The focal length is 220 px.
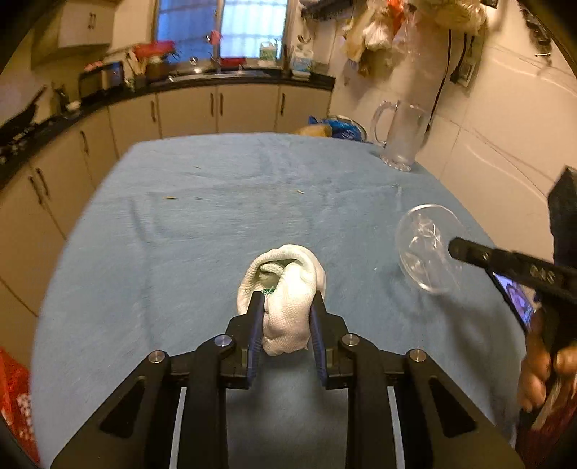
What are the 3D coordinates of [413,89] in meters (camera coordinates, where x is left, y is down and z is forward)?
(-0.459, -0.551, 0.568)

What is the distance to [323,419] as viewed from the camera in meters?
0.112

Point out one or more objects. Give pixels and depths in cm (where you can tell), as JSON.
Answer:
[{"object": "light blue cloth", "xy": [223, 217], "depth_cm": 24.1}, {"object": "clear glass pitcher", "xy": [402, 135]}, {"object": "crumpled white tissue", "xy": [284, 289], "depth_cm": 11.2}]

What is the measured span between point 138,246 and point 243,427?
0.634ft

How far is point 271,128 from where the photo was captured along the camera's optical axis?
1270 mm

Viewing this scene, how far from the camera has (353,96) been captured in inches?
37.55

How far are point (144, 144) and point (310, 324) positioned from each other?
0.483 metres

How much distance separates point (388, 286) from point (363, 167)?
272 mm

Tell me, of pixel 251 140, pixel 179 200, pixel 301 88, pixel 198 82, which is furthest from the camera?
pixel 301 88

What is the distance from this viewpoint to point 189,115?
1080mm

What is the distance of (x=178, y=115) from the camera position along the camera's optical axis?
1.053m

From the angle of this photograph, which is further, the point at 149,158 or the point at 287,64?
the point at 287,64

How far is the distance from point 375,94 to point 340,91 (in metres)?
0.355

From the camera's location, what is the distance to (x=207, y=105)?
106.6 cm

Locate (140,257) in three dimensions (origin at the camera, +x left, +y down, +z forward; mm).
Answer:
(145, 17, 184)

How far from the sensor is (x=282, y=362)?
14.2 centimetres

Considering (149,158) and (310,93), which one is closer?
(149,158)

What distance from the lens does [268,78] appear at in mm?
1042
